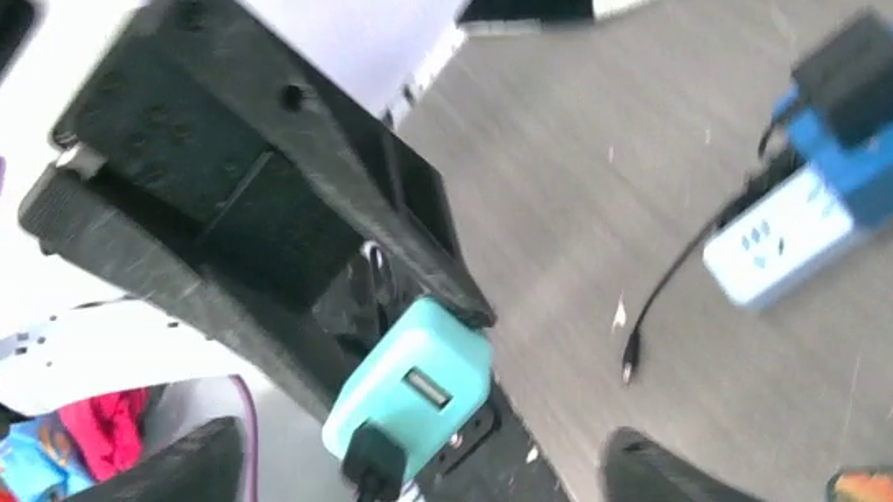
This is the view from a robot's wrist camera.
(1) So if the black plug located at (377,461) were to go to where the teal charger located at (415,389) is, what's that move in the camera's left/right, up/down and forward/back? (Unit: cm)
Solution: right by 0.9 centimeters, up by 1.6 centimeters and forward by 0.7 centimeters
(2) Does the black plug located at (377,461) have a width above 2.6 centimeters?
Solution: no
